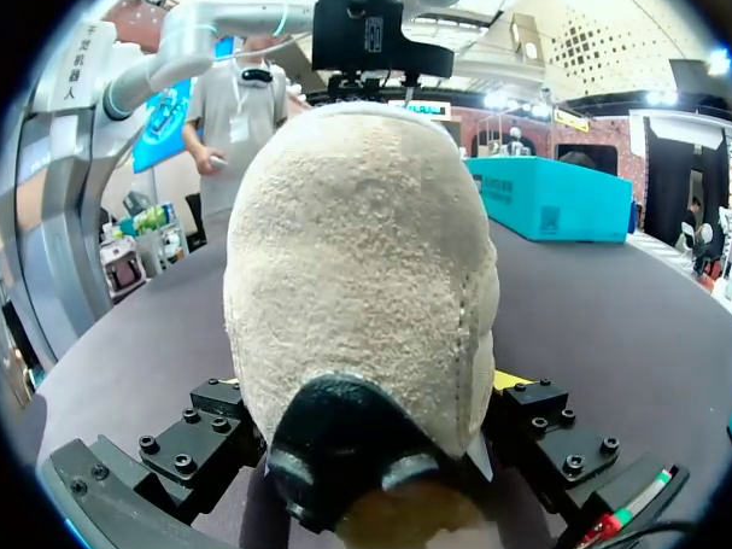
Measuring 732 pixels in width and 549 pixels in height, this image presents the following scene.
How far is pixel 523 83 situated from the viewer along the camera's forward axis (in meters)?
3.510

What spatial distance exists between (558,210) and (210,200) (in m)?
1.066

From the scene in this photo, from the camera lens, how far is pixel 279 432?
1.95 inches

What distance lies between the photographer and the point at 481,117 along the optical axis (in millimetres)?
4180

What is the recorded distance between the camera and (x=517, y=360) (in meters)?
0.135

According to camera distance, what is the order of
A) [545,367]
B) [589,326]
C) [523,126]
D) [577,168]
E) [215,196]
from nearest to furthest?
[545,367] → [589,326] → [577,168] → [215,196] → [523,126]

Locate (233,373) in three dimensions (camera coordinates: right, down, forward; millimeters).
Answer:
(-89, 65, 144)

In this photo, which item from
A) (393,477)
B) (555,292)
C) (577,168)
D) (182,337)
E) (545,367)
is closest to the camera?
(393,477)

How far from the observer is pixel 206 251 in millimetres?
435

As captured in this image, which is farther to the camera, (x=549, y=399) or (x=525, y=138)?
(x=525, y=138)

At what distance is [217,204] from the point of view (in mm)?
835

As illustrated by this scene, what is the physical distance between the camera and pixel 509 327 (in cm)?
16.7

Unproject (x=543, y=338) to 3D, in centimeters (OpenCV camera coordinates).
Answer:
(12.9, 4.7, 14.9)

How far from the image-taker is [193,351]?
0.534 ft

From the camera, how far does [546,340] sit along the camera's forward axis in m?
0.145

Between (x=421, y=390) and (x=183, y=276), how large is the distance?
397 millimetres

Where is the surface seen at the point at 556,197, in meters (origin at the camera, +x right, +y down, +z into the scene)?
(0.312, -0.130, 0.318)

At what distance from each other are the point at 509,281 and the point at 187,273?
1.451 ft

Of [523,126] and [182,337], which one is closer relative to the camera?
[182,337]

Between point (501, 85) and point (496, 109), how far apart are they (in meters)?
0.648

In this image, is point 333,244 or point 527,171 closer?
point 333,244

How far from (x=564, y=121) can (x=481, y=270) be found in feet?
21.224

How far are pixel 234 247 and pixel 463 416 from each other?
2.98 inches
